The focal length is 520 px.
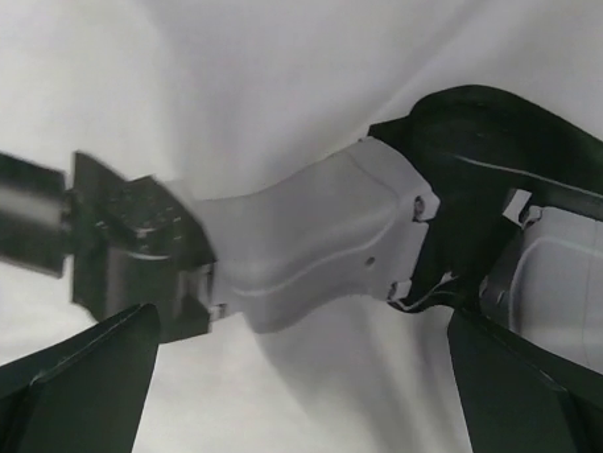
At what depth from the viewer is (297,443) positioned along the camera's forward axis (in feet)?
0.575

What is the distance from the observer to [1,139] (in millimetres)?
173

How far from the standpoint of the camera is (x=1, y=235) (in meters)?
0.183

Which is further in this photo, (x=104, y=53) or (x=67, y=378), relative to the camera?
(x=104, y=53)

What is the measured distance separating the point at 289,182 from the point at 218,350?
6.4 cm

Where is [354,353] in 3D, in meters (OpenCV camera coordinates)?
(0.017, 0.040, 0.160)

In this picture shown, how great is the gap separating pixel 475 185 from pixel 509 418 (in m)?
0.058

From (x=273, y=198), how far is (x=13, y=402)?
8.9 centimetres

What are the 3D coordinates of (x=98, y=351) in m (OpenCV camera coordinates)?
(-0.043, 0.027, 0.109)

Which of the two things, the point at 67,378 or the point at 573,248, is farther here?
the point at 573,248

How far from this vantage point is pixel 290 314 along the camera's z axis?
0.159 m

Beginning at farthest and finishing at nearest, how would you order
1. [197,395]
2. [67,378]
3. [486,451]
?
[197,395] → [486,451] → [67,378]

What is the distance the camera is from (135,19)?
0.151m

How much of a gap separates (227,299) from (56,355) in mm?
70

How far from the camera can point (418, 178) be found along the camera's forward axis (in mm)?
136

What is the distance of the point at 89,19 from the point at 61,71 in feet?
0.061

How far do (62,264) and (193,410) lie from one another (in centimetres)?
6.9

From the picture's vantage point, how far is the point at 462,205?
5.28 inches

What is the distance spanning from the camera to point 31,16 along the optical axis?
159mm

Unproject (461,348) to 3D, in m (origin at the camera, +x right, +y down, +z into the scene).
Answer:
(0.043, 0.033, 0.137)

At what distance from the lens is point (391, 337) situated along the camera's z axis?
0.511ft

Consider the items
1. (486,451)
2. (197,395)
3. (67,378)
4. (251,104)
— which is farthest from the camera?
(197,395)

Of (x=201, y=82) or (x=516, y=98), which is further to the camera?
(x=201, y=82)
